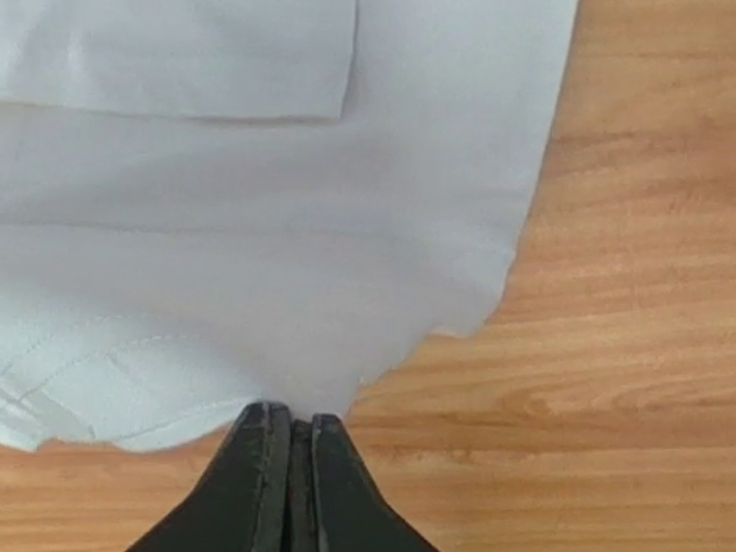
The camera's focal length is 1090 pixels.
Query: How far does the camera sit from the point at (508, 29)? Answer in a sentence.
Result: The depth is 0.349 m.
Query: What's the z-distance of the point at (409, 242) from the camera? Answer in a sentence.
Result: It's roughly 0.369 m from the lens.
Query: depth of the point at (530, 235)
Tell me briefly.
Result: Around 0.367 m.
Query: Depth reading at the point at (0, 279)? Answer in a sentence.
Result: I'd estimate 0.380 m.
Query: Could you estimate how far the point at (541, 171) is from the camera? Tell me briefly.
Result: Roughly 0.361 m from the viewpoint.
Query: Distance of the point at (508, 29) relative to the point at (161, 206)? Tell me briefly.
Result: Close to 0.130 m.
